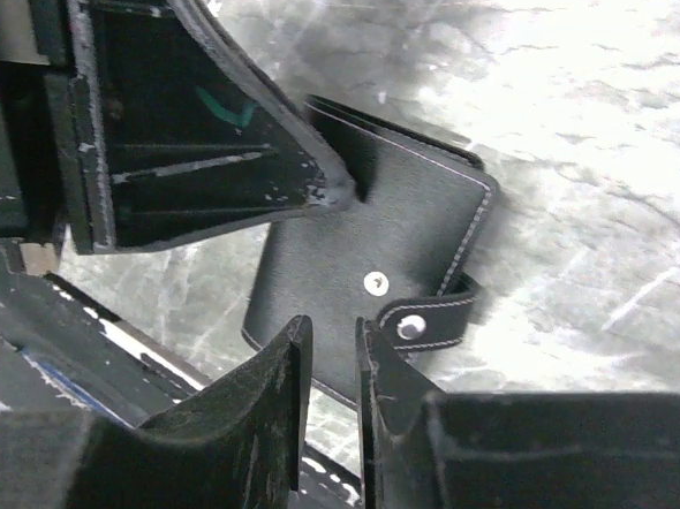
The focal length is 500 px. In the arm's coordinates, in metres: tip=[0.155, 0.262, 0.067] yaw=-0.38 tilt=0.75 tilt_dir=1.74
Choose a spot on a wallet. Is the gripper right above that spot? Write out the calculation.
Wallet: at (362, 263)
Where the gripper would land: (386, 292)
Offset right in the image ≈ -0.009 m
Offset up in the image ≈ 0.010 m
Image right, in the arm's axes = (cos(yaw), sin(yaw)) = (cos(-0.38), sin(-0.38)) = (0.929, -0.371)
Image up, in the arm's axes = (-sin(yaw), cos(yaw)) = (0.371, 0.929)
Move = offset right · image right + offset up · image up = -0.009 · (0.929, -0.371) + 0.010 · (0.371, 0.929) = (-0.005, 0.013) m
New position = tip + move = (0.155, 0.262) + (-0.005, 0.013) = (0.150, 0.275) m
Distance to move = √((-0.005)² + 0.013²) = 0.014 m
Lined up (within 0.02 m)? 0.014 < 0.02, so yes
